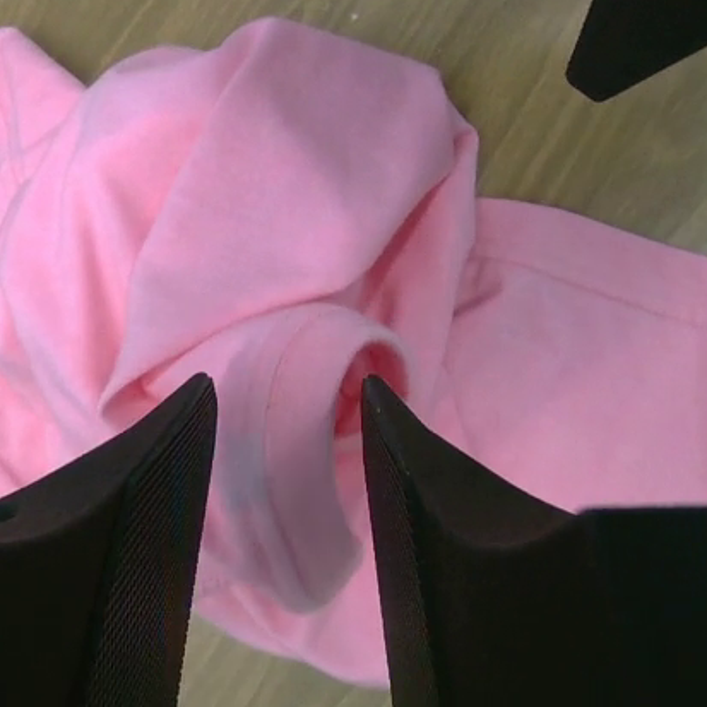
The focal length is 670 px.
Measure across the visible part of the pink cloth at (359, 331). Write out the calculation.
Physical size ≈ 17.2 cm
Endpoints: (243, 639), (448, 101)
Size in the image = sqrt((448 - 243)^2 + (639 - 101)^2) = 576 px
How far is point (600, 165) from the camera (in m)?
0.23
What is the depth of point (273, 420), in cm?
15.0
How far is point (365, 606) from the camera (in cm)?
20.6
